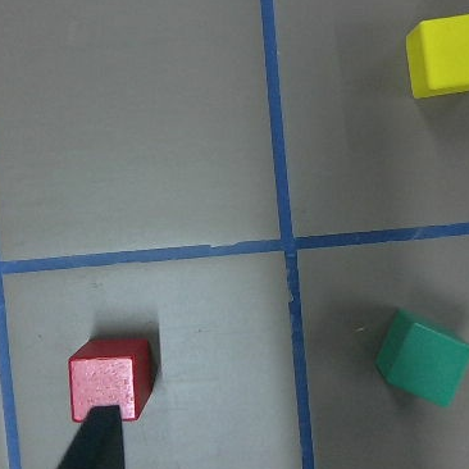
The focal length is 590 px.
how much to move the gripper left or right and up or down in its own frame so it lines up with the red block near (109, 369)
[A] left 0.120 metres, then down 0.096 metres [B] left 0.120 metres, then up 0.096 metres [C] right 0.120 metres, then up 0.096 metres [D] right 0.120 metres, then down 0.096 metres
[A] left 0.120 metres, then down 0.096 metres
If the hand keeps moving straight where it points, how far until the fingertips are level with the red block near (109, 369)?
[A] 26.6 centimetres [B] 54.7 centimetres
[A] 26.6 centimetres
